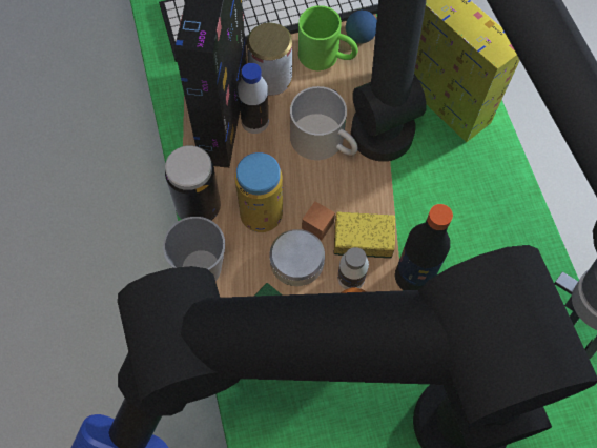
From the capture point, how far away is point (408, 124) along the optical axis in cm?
128.3

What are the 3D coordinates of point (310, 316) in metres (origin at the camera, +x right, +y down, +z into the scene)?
(0.010, 0.078, 0.661)

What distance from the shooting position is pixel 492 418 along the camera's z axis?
595 millimetres

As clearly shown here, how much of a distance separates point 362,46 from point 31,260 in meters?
0.979

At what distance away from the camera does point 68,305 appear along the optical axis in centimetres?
181.0

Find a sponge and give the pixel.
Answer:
[365, 233]

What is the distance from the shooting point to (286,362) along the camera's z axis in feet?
2.198

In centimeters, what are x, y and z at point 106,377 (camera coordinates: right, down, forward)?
(-43.5, 34.7, 174.3)

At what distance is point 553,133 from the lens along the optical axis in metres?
2.015

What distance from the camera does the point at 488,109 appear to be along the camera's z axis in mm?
1251

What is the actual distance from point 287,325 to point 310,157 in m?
0.650

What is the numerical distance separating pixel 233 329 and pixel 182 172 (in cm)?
47.5

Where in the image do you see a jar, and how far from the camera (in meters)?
(260, 191), 1.106 meters

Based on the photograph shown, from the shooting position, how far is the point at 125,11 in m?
2.158

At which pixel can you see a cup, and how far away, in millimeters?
(194, 244), 1203 millimeters

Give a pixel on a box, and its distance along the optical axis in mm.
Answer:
(462, 61), 1176 mm

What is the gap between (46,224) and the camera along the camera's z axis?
1893 mm

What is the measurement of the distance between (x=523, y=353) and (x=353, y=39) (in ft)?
2.981
